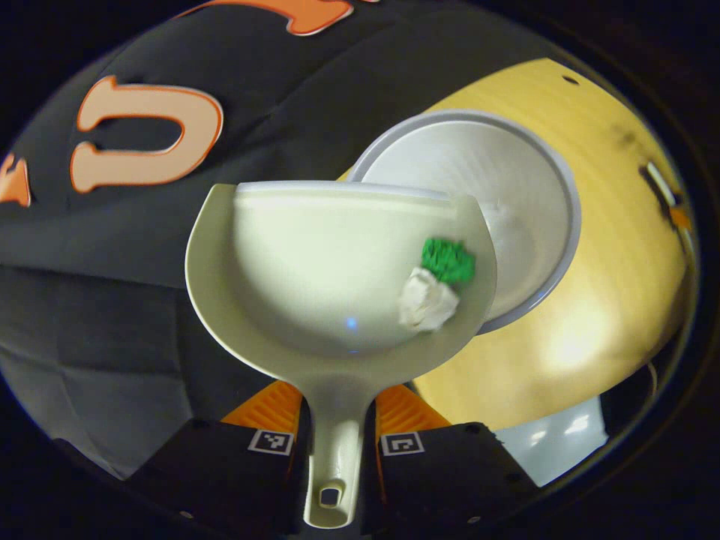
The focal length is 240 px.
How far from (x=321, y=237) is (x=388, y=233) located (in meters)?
0.048

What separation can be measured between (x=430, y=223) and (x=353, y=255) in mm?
63

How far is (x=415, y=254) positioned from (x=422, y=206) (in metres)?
0.041

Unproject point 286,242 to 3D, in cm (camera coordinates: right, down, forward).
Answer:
(-5.1, -2.2, 16.2)

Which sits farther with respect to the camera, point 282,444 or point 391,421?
point 391,421

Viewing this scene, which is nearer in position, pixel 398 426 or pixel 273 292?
pixel 398 426

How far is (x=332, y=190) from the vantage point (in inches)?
6.31

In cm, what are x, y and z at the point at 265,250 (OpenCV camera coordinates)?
(-6.6, -1.6, 15.9)

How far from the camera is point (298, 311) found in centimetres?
15.4

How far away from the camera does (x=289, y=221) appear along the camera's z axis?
0.162m

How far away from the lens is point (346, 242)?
16.5 cm

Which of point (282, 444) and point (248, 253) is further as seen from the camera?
point (248, 253)

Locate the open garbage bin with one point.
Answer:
(529,172)

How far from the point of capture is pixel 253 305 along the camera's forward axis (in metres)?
0.152

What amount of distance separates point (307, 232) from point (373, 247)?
0.048 meters

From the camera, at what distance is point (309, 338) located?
150 mm

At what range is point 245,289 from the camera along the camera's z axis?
0.153 m

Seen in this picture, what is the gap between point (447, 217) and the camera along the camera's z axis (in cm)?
17.0
